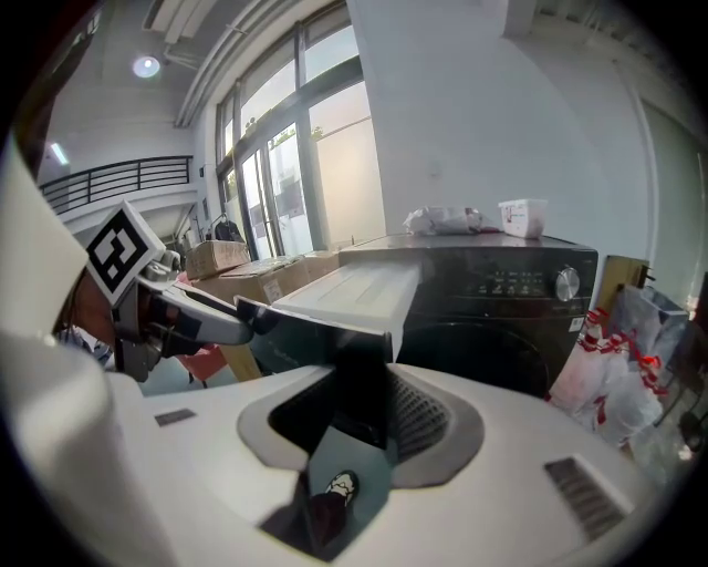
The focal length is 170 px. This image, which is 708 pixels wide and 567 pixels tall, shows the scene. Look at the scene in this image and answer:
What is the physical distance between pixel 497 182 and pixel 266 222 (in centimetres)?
266.1

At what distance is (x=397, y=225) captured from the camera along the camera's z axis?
115.5 centimetres

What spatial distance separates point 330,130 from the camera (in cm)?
141.6

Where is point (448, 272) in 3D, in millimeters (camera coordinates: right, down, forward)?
(161, -14, 286)

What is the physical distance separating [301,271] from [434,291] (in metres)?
0.647

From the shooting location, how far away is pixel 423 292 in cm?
32.1

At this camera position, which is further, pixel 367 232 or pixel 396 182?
pixel 367 232

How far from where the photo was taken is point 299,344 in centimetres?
11.7

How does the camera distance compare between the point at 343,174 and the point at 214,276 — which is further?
the point at 343,174

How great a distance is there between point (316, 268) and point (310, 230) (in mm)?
637

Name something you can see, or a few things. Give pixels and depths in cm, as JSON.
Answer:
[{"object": "panel", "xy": [355, 388], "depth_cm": 10.1}]

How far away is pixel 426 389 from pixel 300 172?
7.159 ft

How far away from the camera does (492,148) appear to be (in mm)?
709

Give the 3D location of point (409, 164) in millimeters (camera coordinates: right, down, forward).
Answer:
(332, -792, 980)

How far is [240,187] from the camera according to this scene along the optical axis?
7.391 ft

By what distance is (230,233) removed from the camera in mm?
2192

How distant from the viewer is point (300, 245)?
208.0 cm

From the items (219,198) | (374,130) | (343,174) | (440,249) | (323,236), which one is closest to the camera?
(440,249)
